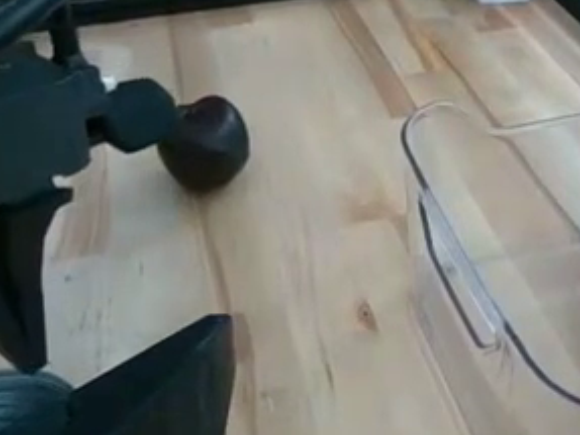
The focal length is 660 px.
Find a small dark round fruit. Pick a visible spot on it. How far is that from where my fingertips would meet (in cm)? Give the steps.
Where the fingertips would meet: pixel (432, 348), depth ≈ 10.9 cm
Small dark round fruit: pixel (203, 148), depth ≈ 38.5 cm
Ahead = object depth − fingertip depth = 38.5 − 10.9 = 27.6 cm
Right of the fingertips ≈ -10.7 cm
Down from the fingertips ≈ -6.9 cm
Straight-line distance = √(ahead² + right² + down²) = √(27.6² + (-10.7)² + (-6.9)²) = 30.4 cm
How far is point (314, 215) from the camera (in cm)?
40.2
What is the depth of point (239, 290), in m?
0.36
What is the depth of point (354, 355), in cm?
33.2
